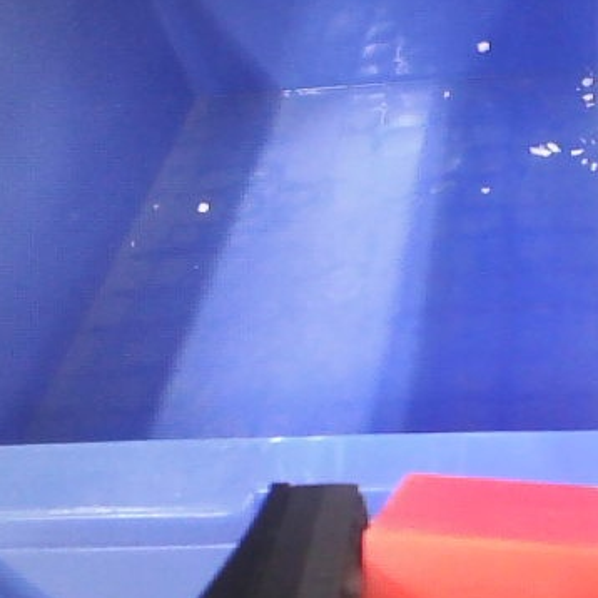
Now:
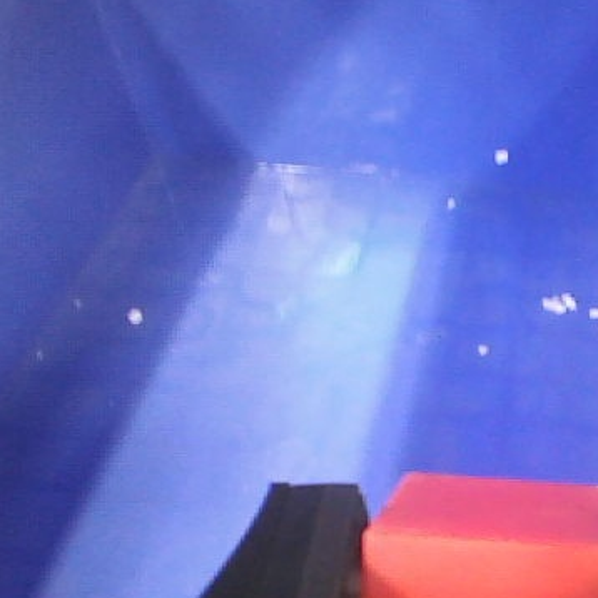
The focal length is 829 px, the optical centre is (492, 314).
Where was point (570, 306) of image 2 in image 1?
[554, 150]
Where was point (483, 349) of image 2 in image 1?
[485, 190]
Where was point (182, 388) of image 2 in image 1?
[248, 250]
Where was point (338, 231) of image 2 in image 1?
[356, 126]
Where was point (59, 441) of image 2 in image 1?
[159, 297]
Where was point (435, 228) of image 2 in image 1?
[435, 112]
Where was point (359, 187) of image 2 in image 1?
[369, 92]
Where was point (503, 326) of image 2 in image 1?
[500, 172]
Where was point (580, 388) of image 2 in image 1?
[568, 204]
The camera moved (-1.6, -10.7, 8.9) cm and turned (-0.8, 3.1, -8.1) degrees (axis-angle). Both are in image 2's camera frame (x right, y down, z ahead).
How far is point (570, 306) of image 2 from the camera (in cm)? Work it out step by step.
Same point in image 1: (554, 150)
Lens distortion: small
With the camera's turn undone = (554, 150) rotated by (0.8, -3.1, 8.1) degrees = (533, 146)
Parallax in y = 146 − 306 = -160 px
Pixels from centre = 146 − 314 = -168 px
Depth = (focal length × move down − pixels from centre × move ahead) ÷ parallax = (829 × (-10.7) − (-168) × 8.9) ÷ (-160) = (-8870.3 − (-1495.2)) ÷ (-160) = -7375.1 ÷ (-160) = 46.1 cm
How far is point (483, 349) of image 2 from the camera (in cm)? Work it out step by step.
Same point in image 1: (485, 190)
Lens distortion: small
With the camera's turn undone = (485, 190) rotated by (0.8, -3.1, 8.1) degrees = (459, 175)
Parallax in y = 175 − 349 = -174 px
Pixels from centre = 175 − 314 = -139 px
Depth = (focal length × move down − pixels from centre × move ahead) ÷ parallax = (829 × (-10.7) − (-139) × 8.9) ÷ (-174) = (-8870.3 − (-1237.1)) ÷ (-174) = -7633.2 ÷ (-174) = 43.9 cm
